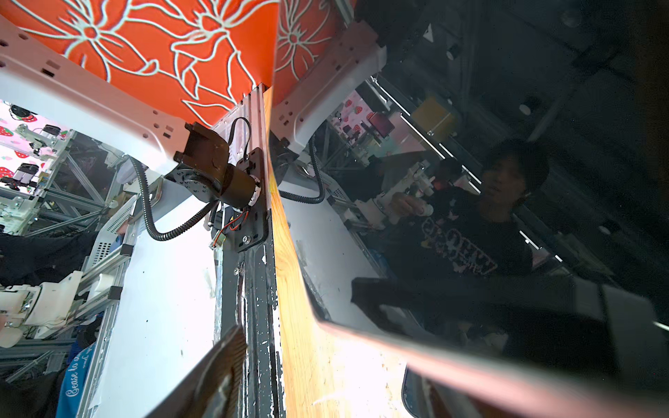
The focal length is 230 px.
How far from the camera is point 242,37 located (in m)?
0.520

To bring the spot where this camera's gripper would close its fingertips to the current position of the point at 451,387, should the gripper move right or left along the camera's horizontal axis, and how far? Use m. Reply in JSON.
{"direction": "right", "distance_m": 0.036}

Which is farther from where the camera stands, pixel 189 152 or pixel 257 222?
pixel 257 222

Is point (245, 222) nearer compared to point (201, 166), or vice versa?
point (201, 166)

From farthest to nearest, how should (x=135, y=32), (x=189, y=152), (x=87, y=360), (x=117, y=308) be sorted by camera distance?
(x=87, y=360), (x=117, y=308), (x=135, y=32), (x=189, y=152)

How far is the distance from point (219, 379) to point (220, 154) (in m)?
0.335

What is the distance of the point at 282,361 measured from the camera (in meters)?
0.291

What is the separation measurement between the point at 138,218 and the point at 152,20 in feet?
1.677

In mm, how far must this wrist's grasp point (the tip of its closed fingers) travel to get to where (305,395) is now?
226

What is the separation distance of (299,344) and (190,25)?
597 millimetres

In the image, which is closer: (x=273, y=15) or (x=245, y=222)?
(x=245, y=222)

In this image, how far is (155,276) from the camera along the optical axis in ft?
1.741

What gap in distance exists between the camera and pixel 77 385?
64.8 cm

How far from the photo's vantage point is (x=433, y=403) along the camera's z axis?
76 millimetres

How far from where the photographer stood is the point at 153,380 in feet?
1.334

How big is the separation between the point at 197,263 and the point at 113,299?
1.071 feet

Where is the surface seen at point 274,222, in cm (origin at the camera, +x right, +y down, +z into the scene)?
(-8.7, 3.1, 38.8)

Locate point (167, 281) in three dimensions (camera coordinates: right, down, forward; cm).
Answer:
(-33.7, 15.7, 49.6)

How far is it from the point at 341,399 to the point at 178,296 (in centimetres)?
37.1

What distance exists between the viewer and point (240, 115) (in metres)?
0.594

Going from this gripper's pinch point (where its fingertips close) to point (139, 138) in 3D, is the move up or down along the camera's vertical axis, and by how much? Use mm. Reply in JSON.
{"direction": "up", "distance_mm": 122}

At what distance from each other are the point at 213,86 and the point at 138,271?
1.550 feet

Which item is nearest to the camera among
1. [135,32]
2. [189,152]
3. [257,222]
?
[189,152]

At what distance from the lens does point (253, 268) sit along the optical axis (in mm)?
379

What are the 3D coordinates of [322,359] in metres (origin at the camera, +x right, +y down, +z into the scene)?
(-0.005, 0.167, 0.266)

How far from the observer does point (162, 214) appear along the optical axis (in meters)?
0.632

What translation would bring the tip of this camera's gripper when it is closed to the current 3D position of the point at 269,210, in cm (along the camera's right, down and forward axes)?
(-9.9, -3.7, 31.5)
